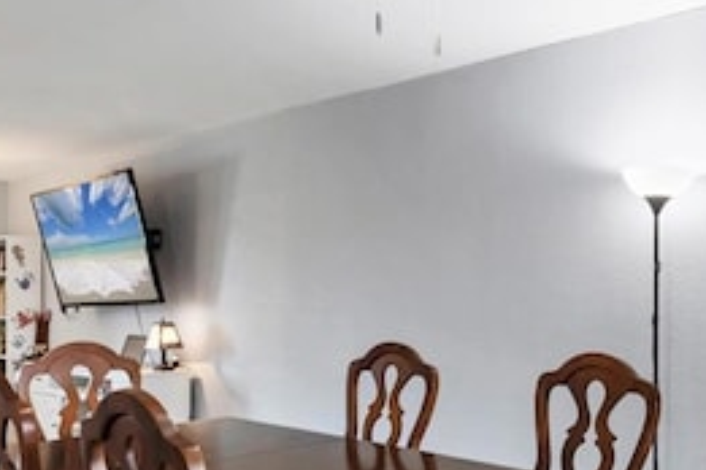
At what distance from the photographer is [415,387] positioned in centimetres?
407

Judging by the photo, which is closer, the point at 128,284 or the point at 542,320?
the point at 542,320

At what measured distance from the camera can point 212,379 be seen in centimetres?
541

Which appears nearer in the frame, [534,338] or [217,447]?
[217,447]

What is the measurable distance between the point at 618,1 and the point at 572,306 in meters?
1.25

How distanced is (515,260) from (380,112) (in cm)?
122

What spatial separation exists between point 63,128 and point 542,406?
4.21 meters

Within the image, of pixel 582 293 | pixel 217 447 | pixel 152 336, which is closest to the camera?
pixel 217 447

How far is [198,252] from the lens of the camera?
560 centimetres

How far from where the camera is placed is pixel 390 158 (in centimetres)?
426

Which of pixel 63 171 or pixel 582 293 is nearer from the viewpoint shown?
pixel 582 293

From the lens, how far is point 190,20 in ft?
11.2

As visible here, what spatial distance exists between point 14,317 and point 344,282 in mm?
3950

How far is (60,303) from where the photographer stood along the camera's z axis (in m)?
6.89

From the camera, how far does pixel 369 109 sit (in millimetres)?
4397

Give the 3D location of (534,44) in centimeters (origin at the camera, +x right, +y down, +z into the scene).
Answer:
(82, -84, 354)

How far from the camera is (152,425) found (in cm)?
136

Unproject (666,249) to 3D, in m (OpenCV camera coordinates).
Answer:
(1.26, 0.06, 3.06)

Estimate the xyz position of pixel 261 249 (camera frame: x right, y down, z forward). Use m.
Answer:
(-0.55, 0.11, 5.06)

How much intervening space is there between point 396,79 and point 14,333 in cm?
460

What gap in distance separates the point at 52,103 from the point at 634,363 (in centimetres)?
359

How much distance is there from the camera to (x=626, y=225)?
10.5ft

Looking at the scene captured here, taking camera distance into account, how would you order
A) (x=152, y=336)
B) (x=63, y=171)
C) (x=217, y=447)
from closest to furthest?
1. (x=217, y=447)
2. (x=152, y=336)
3. (x=63, y=171)
